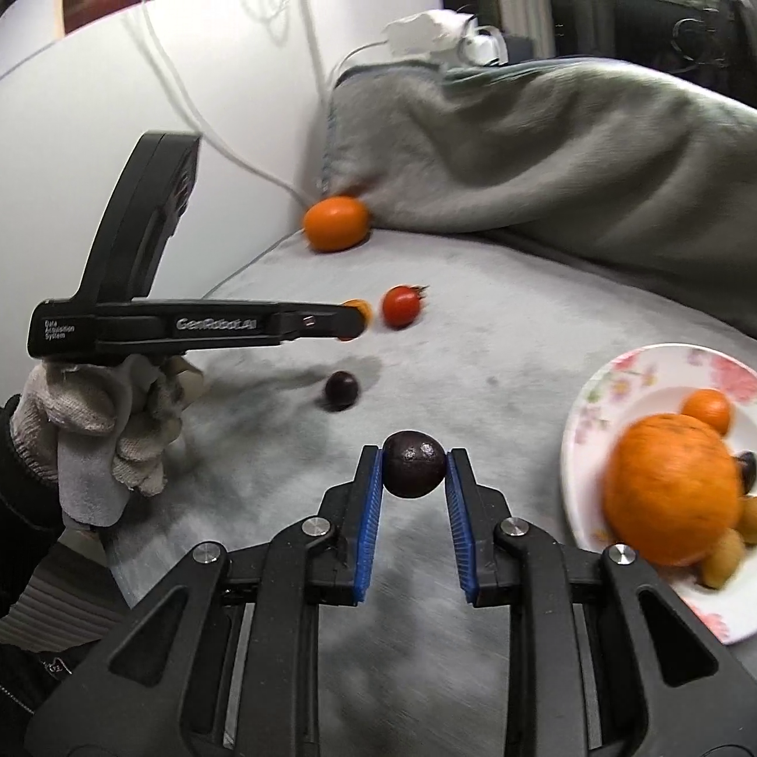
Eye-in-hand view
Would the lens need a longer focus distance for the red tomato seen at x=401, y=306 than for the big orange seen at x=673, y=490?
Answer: yes
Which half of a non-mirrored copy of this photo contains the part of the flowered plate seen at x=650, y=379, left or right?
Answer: right
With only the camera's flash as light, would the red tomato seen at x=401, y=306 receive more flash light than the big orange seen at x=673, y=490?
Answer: no
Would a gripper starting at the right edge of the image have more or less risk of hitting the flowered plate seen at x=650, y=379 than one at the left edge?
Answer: more
